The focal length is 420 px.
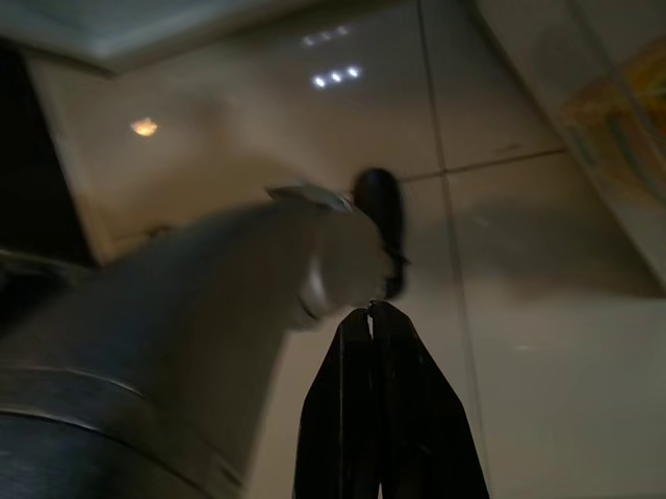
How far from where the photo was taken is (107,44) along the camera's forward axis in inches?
21.88

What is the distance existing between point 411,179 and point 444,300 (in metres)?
0.179

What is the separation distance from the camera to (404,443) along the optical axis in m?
0.067

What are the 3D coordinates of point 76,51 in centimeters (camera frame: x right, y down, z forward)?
(-32.5, -24.6, 53.1)

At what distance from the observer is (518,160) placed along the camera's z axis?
0.555m

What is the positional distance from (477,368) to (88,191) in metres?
0.671

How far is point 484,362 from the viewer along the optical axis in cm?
61.4

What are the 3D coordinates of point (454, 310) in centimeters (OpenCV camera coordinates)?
(17.4, 9.3, 59.9)

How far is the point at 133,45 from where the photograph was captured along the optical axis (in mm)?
549

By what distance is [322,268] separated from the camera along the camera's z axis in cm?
26.4

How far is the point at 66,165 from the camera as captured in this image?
67.9cm

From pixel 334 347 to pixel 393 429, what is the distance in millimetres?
21

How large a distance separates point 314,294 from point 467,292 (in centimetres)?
39.0

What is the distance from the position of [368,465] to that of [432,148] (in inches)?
21.63

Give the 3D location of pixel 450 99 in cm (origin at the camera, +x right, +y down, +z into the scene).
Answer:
(15.6, -19.3, 55.4)

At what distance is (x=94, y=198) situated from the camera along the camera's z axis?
0.683m

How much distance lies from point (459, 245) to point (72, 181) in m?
0.618

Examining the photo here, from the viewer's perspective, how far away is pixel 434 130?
1.864ft
